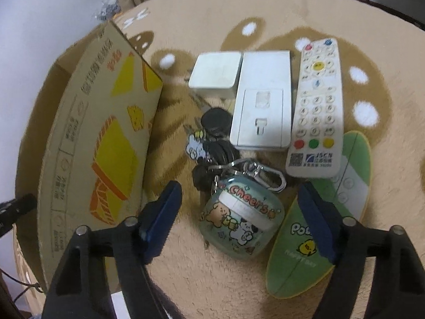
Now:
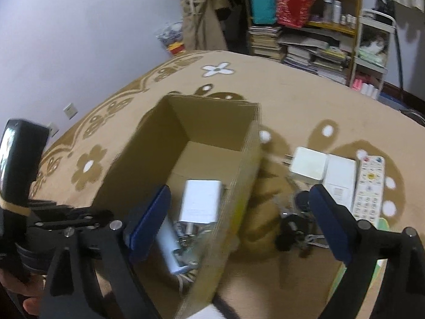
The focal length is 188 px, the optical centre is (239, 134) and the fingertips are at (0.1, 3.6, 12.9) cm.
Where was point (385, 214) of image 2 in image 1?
[360, 124]
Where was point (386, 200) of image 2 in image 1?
[358, 101]
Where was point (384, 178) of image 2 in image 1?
[343, 66]
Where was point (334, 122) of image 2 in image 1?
[257, 18]
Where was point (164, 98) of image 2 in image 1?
[54, 65]
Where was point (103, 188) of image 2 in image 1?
[19, 173]
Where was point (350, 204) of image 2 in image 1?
[288, 113]
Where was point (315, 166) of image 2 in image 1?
[225, 71]
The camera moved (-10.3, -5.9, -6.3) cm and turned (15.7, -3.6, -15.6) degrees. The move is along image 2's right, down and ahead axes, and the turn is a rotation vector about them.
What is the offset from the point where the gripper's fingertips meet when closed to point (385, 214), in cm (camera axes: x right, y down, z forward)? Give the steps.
Same point in image 1: (360, 124)
Lens distortion: too large to triangulate
Depth by eye ≈ 19.0 cm
Right of the camera ≈ 21.1 cm
Down from the camera ≈ 11.6 cm
Offset = (right, down, depth) − fingertips = (21.1, 11.6, 19.0) − (0.1, 3.6, 12.9) = (21.0, 8.0, 6.1) cm
Between the fingers? no
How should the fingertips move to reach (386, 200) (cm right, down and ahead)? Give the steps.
Same point in image 1: (358, 101)
Lens distortion: too large to triangulate
Depth by eye ≈ 20.3 cm
Right of the camera ≈ 22.1 cm
Down from the camera ≈ 9.9 cm
Offset = (right, down, depth) − fingertips = (22.1, 9.9, 20.3) − (0.1, 3.6, 12.9) = (22.0, 6.3, 7.4) cm
Between the fingers? no
